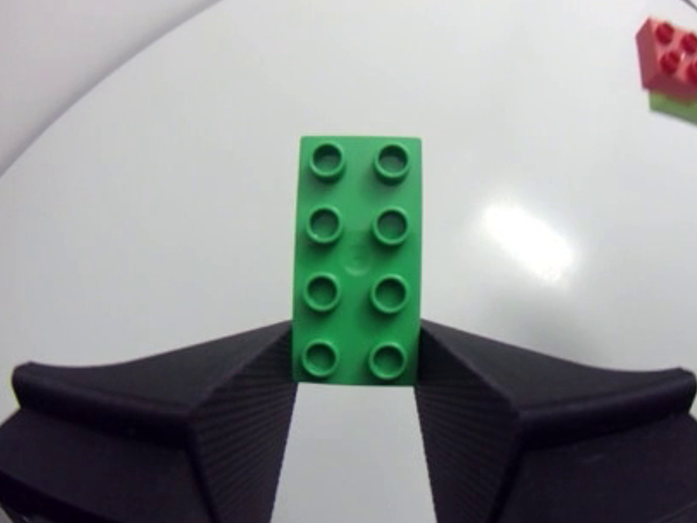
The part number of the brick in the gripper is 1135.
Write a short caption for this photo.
Gripper holding a green toy brick
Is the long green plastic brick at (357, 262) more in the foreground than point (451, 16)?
yes
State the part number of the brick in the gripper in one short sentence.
The part number of the brick in the gripper is 1135.
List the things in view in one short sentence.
There is a green brick between two dark gripper fingers, a red brick on a lime green piece, and a shiny white surface.
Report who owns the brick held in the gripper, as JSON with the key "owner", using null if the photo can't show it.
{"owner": null}
